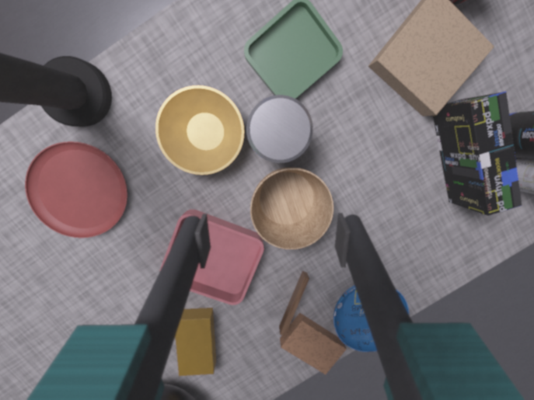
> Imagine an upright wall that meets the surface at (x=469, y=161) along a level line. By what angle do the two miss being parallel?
~0 degrees
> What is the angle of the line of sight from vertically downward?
~13 degrees
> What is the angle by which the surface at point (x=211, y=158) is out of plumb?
~36 degrees
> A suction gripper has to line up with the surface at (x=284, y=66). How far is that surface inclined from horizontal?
~0 degrees
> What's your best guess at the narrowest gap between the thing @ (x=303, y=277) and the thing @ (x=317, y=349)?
~6 millimeters
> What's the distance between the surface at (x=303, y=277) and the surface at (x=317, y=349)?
~125 millimeters
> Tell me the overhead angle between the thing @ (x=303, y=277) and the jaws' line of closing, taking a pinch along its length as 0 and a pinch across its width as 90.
~69 degrees
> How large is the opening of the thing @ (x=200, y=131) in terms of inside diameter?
~107 millimeters
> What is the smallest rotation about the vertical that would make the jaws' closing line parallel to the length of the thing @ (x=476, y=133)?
~74 degrees
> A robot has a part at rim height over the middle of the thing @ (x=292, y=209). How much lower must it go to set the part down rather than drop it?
~69 millimeters
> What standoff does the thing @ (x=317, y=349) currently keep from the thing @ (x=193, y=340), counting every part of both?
~107 millimeters
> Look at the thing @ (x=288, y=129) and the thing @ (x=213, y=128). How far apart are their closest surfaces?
~5 millimeters
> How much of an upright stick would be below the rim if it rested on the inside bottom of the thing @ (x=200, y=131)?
~41 millimeters
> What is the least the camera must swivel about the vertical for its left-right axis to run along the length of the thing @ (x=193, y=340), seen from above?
~89 degrees
